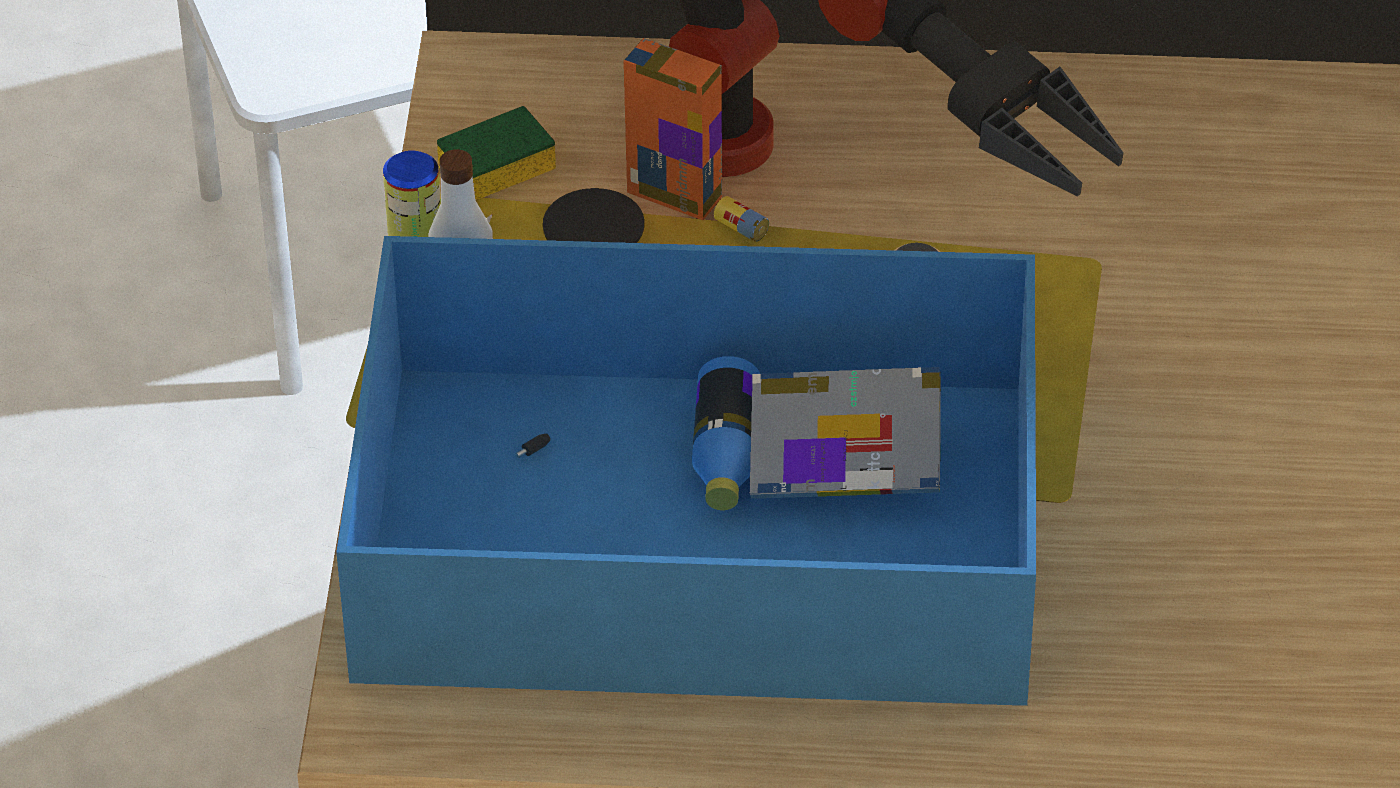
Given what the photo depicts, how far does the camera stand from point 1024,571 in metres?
3.714

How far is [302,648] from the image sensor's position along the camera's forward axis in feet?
16.785

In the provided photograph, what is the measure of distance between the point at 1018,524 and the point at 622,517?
363 millimetres

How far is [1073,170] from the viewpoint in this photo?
14.206 ft

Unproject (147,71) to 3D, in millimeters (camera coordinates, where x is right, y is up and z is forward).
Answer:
(-744, 434, 5855)

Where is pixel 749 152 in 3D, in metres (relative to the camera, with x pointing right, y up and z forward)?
(0.049, 0.239, 4.308)

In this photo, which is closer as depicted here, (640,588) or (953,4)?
(640,588)

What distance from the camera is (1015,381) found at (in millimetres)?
4100

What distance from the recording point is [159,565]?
5212mm

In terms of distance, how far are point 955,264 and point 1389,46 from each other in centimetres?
78.0

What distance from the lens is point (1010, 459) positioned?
404.1 cm

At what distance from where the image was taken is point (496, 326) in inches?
160.77

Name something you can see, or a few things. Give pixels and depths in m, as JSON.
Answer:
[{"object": "box", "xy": [673, 128], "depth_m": 4.215}, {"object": "plug", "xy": [533, 445], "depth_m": 4.044}]

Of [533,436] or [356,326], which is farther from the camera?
[356,326]

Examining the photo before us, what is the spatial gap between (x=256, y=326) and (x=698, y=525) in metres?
1.631

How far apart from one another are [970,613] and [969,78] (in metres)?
0.573

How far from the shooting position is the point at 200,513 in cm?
527.3

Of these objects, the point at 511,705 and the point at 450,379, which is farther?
the point at 450,379
